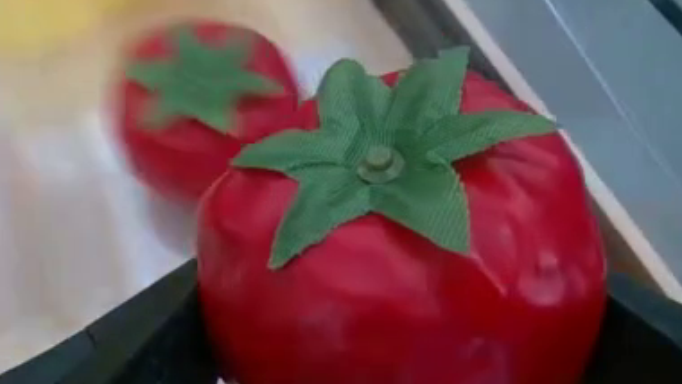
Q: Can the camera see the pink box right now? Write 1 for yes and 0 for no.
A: 0
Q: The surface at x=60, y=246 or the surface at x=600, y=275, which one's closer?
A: The surface at x=600, y=275.
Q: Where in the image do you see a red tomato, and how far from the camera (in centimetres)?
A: x=399, y=279, 7.3 cm
